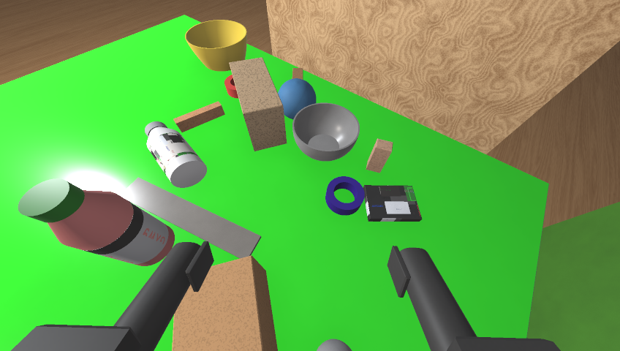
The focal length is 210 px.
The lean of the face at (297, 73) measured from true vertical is 90°.
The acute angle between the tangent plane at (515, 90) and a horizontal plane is 90°.
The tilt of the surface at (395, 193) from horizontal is 0°.
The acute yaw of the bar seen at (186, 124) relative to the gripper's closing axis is 38°.
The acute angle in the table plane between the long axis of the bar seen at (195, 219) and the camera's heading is 68°.
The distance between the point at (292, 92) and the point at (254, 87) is 6 cm.
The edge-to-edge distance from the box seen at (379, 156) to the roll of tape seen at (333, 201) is 4 cm.
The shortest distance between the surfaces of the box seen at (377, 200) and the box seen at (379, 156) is 3 cm.
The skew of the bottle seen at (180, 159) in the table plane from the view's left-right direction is 47°.
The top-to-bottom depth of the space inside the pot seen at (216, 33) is 5 cm.
